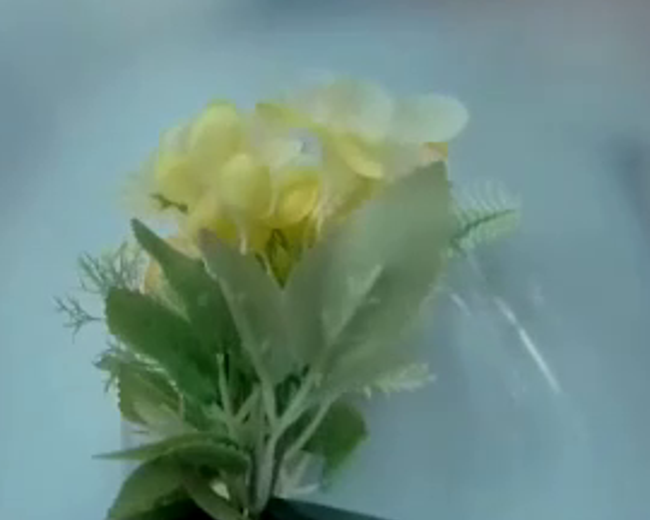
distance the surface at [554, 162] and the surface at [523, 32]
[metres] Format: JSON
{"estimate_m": 0.218}

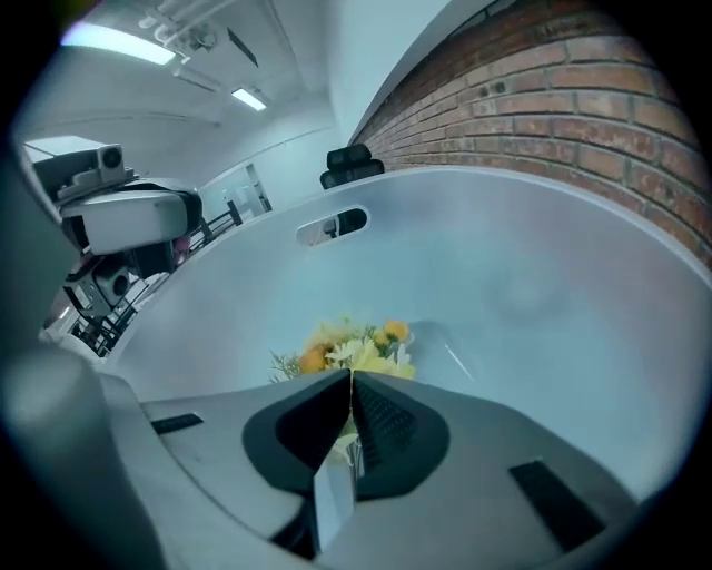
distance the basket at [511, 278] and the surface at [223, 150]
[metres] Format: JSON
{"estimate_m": 4.556}

